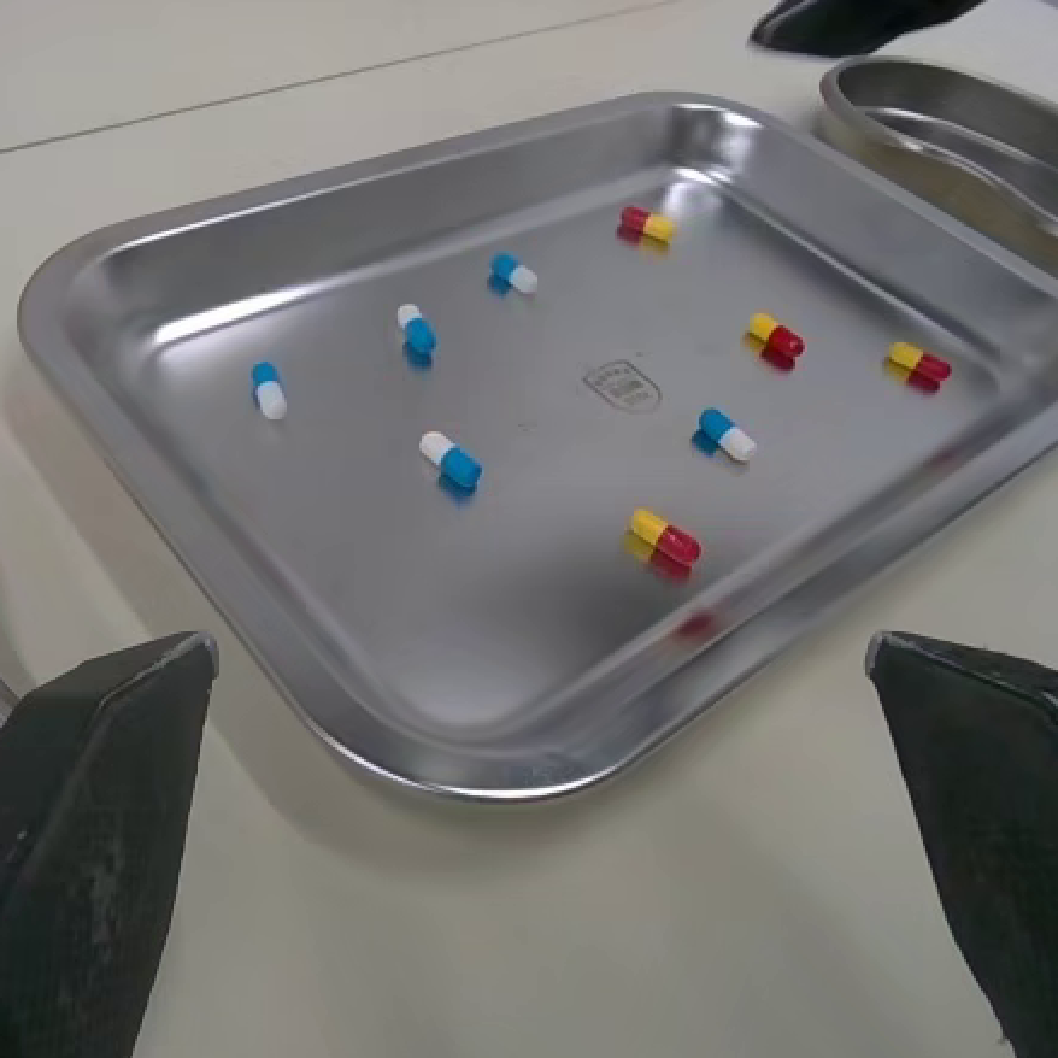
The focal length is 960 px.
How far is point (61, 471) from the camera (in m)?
0.239
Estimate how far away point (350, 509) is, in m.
0.245
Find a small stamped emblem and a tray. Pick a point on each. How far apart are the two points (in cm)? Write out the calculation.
Small stamped emblem: at (618, 381), depth ≈ 29.6 cm
Tray: at (478, 647), depth ≈ 22.3 cm
Gap across the image ≈ 8.9 cm
Depth gap = 29.6 - 22.3 = 7.3 cm
Total distance = √(gap across the image² + depth gap²) = √(8.9² + 7.3²) = 11.5 cm
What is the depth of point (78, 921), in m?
0.067
